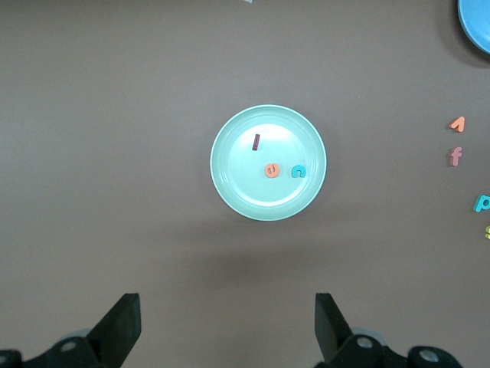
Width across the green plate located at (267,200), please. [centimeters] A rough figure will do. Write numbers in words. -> twenty centimetres
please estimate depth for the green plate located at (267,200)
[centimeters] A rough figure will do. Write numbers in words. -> fifty-three centimetres
